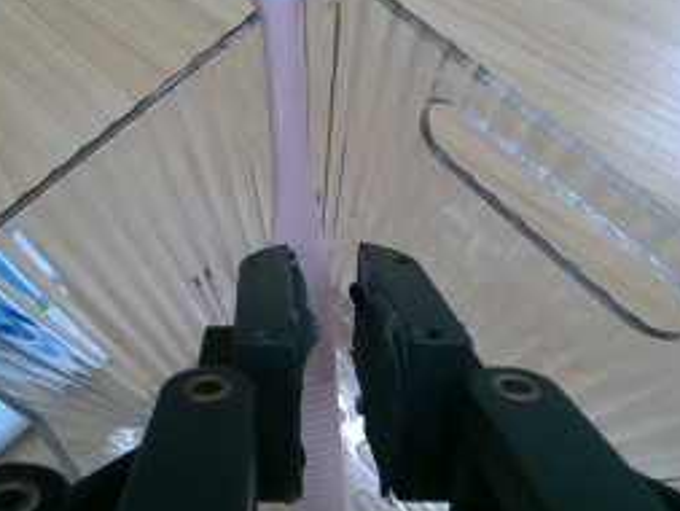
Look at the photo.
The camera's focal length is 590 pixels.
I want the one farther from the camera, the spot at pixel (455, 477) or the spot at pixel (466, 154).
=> Ranking the spot at pixel (455, 477) and the spot at pixel (466, 154) by depth, the farther comes out as the spot at pixel (466, 154).
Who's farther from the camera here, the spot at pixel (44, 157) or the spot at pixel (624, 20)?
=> In this photo, of the spot at pixel (44, 157) and the spot at pixel (624, 20), the more distant one is the spot at pixel (624, 20).
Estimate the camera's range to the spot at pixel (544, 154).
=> The estimated depth of the spot at pixel (544, 154) from the camera is 22.7 centimetres.
